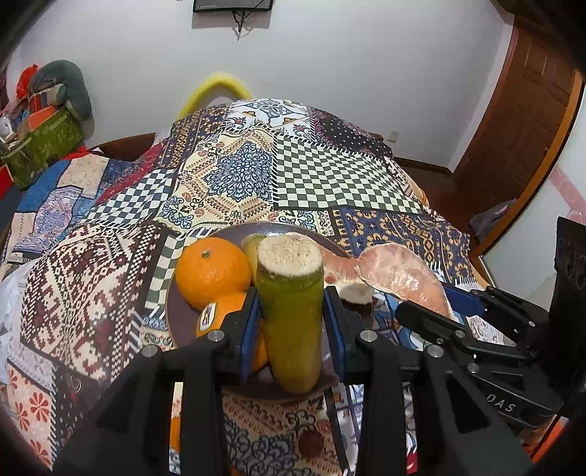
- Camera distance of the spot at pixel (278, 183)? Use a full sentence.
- The camera is separated from the spot at pixel (278, 183) by 13.9 in.
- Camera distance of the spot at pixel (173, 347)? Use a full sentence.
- The camera is separated from the spot at pixel (173, 347) by 6.2 in.
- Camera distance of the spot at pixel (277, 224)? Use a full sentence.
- The camera is separated from the spot at pixel (277, 224) by 10.5 in.
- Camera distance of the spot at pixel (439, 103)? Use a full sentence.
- The camera is separated from the spot at pixel (439, 103) by 49.9 in.
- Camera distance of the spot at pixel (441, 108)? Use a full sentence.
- The camera is separated from the spot at pixel (441, 108) by 51.2 in.
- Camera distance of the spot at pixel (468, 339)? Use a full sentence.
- The camera is separated from the spot at pixel (468, 339) by 3.5 in.
